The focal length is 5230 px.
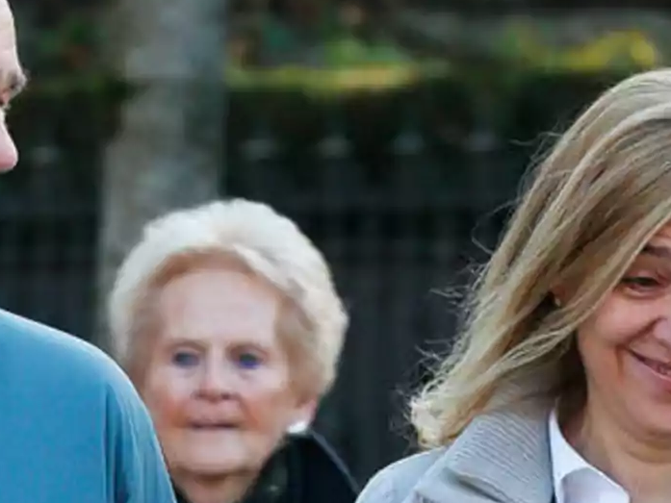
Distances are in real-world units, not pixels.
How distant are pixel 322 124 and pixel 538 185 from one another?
37.3 ft

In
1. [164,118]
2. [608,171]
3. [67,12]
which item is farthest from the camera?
[67,12]

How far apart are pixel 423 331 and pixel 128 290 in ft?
26.7

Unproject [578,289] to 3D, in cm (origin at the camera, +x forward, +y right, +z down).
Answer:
(750, 35, 5)

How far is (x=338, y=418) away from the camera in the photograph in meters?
18.1

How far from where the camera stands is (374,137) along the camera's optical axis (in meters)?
19.0

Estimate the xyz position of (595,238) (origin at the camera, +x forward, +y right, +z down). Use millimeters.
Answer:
(7418, 368, -19)

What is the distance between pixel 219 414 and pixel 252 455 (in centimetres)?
10

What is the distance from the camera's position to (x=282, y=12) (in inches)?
963

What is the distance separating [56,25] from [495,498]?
16121 mm

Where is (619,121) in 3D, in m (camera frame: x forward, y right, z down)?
(7.48, 0.41, -0.19)

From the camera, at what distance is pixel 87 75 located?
21.1 m

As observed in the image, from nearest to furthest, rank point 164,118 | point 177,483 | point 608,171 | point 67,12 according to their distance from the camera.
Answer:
point 608,171 → point 177,483 → point 164,118 → point 67,12

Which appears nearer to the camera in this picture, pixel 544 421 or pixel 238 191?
pixel 544 421

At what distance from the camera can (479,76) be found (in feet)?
63.8

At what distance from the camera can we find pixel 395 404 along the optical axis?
17690 millimetres

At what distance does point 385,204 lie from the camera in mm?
18158

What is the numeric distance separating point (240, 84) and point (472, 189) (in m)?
2.08

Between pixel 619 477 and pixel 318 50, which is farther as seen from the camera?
pixel 318 50

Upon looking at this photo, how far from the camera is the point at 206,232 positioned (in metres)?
9.74

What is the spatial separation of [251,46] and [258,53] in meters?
0.05

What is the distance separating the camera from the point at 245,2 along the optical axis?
956 inches
